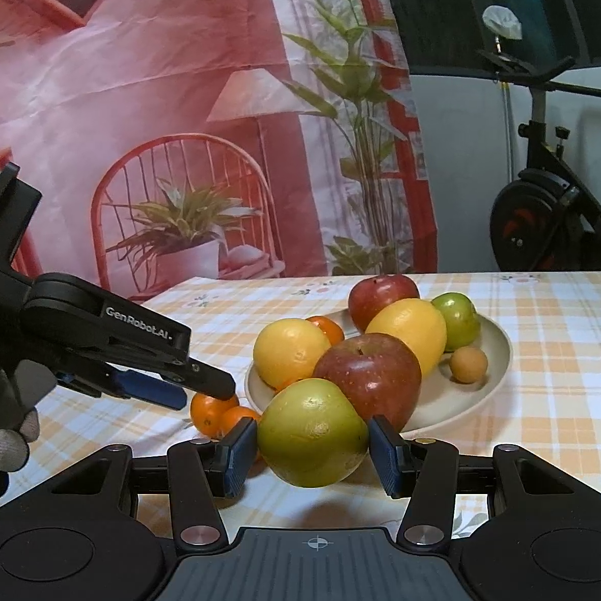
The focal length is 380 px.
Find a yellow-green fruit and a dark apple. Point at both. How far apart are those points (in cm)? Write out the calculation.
Yellow-green fruit: at (311, 437), depth ≈ 12.1 cm
Dark apple: at (377, 373), depth ≈ 18.9 cm
Difference across the image ≈ 3.6 cm
Depth difference = 18.9 - 12.1 = 6.8 cm
Distance = √(difference across the image² + depth difference²) = √(3.6² + 6.8²) = 7.7 cm
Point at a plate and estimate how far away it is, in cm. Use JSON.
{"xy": [445, 402], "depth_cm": 23.7}
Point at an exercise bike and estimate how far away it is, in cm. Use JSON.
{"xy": [544, 214], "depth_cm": 107.2}
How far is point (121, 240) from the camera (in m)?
0.693
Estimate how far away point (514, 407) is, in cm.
21.9
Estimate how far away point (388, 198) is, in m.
0.971
